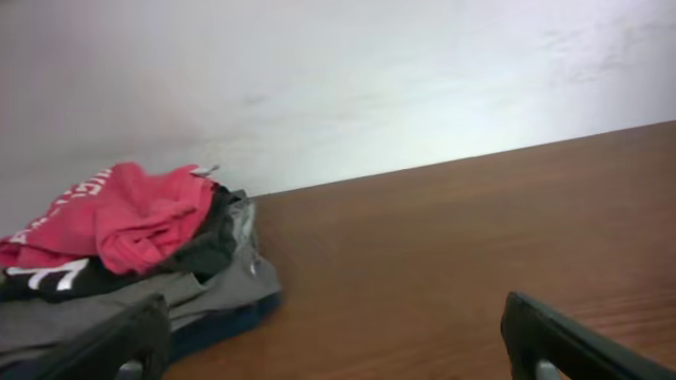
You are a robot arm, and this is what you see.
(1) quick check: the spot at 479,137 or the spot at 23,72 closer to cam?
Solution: the spot at 23,72
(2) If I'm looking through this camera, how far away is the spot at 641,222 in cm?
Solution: 40.8 centimetres
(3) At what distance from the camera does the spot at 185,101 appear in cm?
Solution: 55.0 centimetres
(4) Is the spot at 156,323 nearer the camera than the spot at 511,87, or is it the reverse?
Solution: the spot at 156,323
